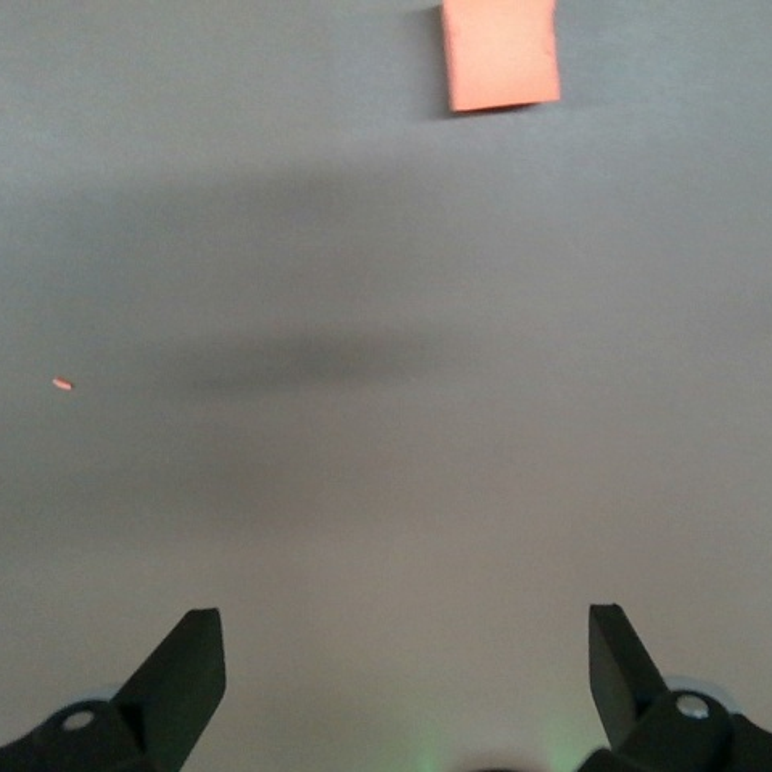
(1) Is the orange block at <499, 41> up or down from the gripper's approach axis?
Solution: up
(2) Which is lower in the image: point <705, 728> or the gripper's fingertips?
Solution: point <705, 728>
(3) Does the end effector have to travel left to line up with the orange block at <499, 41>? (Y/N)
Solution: N
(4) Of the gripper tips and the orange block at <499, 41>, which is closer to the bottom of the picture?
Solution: the gripper tips
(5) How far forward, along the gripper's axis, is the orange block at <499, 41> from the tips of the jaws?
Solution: 21.0 cm
